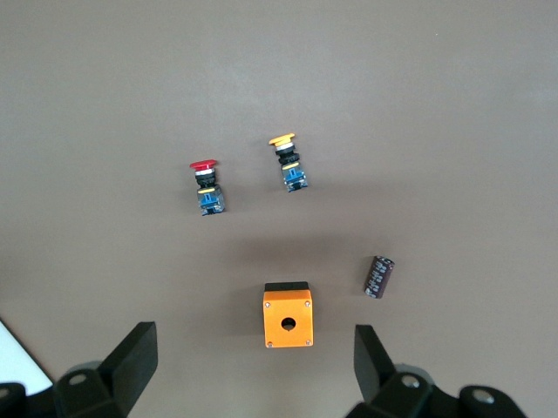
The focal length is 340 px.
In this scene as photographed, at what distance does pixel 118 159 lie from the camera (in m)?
0.51

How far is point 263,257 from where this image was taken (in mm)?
542

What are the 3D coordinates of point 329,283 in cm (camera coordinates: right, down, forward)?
(7.9, 12.0, 55.3)

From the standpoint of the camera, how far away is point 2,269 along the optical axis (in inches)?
21.31

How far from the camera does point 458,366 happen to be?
1.936 feet

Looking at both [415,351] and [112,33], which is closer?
[112,33]

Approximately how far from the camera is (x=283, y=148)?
0.48 metres

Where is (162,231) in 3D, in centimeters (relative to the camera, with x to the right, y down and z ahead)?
(-18.7, 3.3, 53.0)

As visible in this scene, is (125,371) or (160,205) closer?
(125,371)

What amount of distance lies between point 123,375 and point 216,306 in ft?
1.50

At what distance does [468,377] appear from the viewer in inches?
23.45

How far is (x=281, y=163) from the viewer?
49.0 centimetres

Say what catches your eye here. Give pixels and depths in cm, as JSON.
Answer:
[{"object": "red-capped button", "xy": [207, 187], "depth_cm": 48.9}, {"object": "dark capacitor", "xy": [379, 276], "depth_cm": 52.5}, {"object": "orange box", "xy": [286, 319], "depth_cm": 51.8}, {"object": "yellow-capped button", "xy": [289, 163], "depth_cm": 48.1}]

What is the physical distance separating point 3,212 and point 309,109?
0.50 m

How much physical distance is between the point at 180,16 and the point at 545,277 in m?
0.70

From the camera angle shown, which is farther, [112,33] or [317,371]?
[317,371]

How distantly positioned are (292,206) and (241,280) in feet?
0.49

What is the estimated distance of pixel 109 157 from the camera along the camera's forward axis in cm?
50.4
